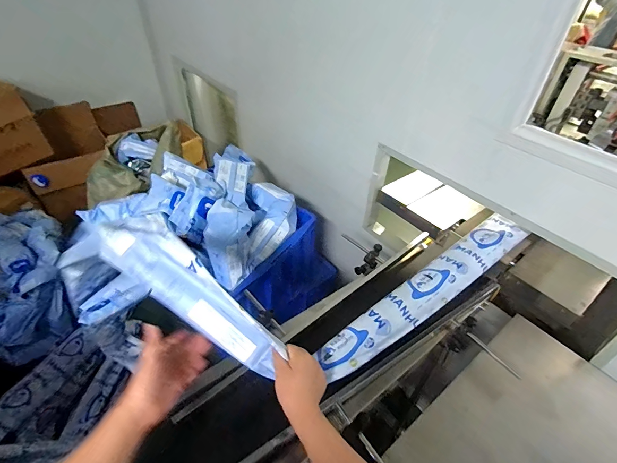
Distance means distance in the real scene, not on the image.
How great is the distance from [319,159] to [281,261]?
1.859 ft

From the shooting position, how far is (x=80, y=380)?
4.194ft

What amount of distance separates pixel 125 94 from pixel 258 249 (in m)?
2.041

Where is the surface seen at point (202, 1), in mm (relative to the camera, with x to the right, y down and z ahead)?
(-663, -1431, 2088)

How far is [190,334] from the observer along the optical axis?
57.5 centimetres

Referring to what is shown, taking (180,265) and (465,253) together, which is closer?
(180,265)

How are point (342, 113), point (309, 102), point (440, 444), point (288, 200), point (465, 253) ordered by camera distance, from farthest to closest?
point (309, 102) > point (342, 113) > point (288, 200) > point (465, 253) > point (440, 444)

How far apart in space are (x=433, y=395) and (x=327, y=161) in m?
0.998

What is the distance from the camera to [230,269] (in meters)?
1.010

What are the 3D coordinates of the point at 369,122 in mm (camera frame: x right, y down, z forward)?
(237, -420, 1296)

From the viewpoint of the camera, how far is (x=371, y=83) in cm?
129.0

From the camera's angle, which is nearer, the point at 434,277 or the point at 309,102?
the point at 434,277

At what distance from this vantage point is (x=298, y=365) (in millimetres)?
493

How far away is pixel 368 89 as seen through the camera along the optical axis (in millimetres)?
1288

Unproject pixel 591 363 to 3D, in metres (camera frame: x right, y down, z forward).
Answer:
(0.682, 0.318, 0.807)

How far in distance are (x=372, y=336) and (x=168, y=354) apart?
1.145 feet

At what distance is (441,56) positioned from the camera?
94.9 cm

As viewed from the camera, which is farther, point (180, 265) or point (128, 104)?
point (128, 104)

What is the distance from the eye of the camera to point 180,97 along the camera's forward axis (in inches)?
96.41

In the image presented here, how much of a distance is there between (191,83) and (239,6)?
0.599 meters

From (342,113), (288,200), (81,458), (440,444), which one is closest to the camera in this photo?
(81,458)

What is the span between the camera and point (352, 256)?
1.422m

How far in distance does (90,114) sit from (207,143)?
2.593 ft
